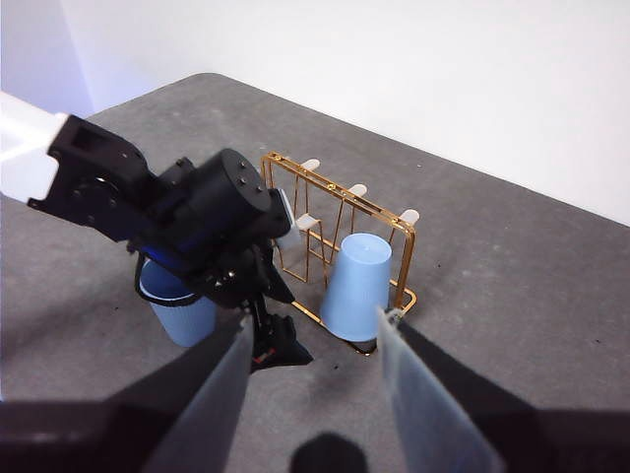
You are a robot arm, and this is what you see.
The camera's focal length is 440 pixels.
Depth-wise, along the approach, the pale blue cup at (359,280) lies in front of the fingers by 30.4 centimetres.
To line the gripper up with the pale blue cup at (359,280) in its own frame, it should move 4.0 centimetres to the right and 14.2 centimetres down.
